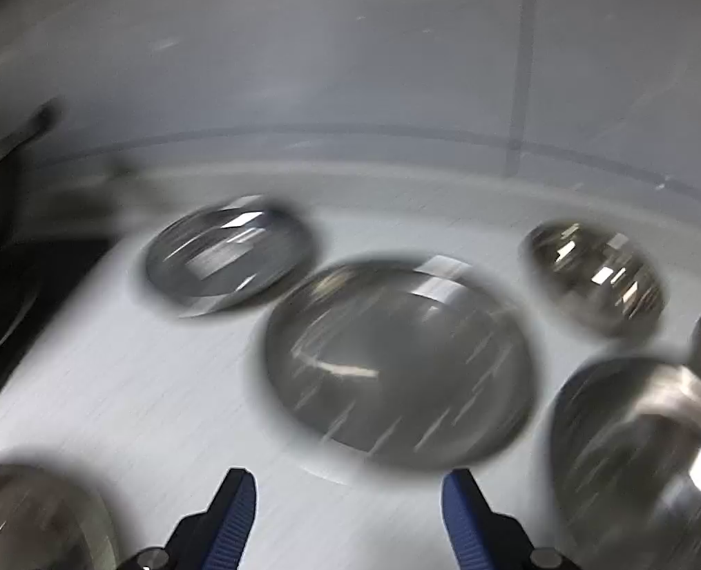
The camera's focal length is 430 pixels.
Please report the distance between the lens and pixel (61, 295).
around 35.0 cm
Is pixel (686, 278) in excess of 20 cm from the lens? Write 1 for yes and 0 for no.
1
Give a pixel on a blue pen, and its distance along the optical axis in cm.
can't see any blue pen
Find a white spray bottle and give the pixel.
not in this picture
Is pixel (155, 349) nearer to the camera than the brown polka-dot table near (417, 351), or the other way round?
not in this picture
